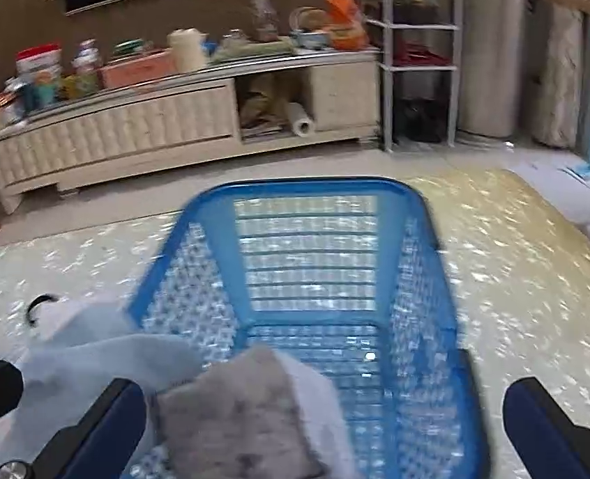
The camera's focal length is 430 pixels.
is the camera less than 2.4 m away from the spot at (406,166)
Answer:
yes
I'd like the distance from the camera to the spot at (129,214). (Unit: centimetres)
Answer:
151.6
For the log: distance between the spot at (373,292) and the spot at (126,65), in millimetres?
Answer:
1482
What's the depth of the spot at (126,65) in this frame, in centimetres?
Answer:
145.2
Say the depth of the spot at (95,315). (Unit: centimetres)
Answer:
20.4
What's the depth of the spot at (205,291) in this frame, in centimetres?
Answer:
32.5
